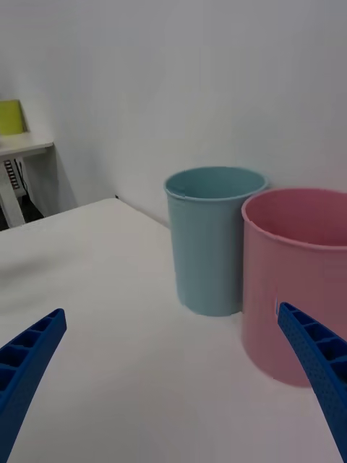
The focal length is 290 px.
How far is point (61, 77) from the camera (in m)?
1.11
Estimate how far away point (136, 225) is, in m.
0.83
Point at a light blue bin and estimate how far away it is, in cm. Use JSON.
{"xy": [206, 222], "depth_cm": 40.3}
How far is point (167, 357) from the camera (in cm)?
43.0
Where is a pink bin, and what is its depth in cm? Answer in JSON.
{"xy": [301, 248], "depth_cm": 27.5}
